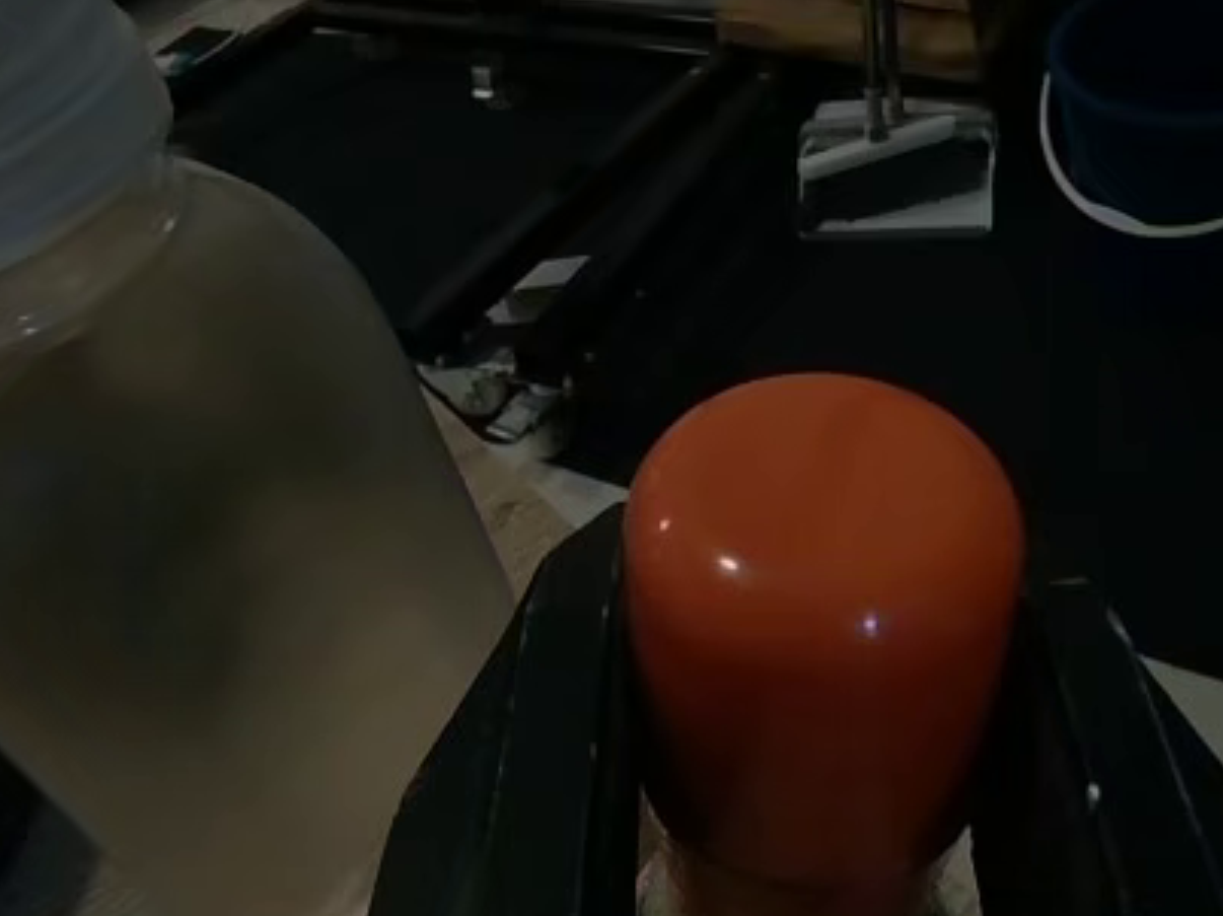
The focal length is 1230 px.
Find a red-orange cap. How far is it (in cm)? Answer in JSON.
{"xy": [825, 537], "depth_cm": 7.4}
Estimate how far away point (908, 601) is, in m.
0.07
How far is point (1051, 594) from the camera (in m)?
0.08
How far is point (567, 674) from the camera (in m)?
0.07
